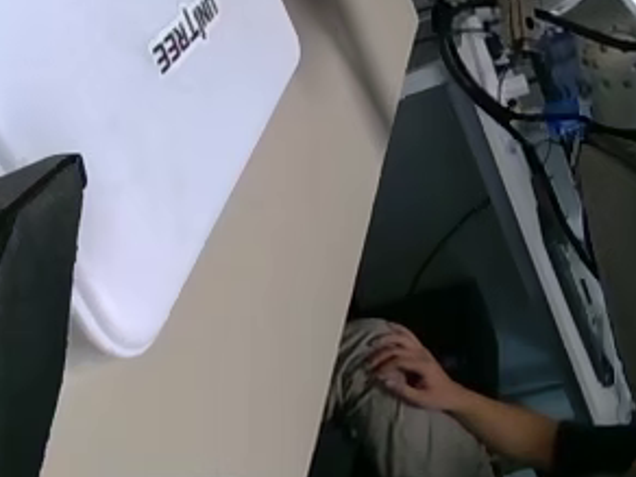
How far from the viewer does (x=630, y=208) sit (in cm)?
11.0

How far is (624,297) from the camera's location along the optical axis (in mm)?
112

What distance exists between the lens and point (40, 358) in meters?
0.104

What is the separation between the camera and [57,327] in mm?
112
